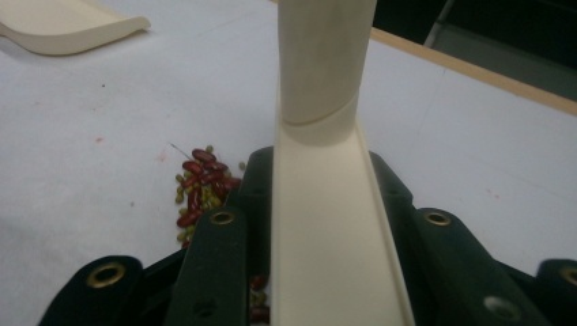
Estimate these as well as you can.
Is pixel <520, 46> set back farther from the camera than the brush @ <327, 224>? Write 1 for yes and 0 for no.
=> 1
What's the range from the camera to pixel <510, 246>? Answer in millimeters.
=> Roughly 183 mm from the viewpoint.
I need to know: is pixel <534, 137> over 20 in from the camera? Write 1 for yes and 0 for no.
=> 0
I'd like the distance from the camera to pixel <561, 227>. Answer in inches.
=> Close to 7.9 in.
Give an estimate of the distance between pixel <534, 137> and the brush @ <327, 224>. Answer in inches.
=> It comes to 11.7 in.
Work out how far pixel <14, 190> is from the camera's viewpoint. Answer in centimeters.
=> Pixel <14, 190> sits about 15.7 cm away.
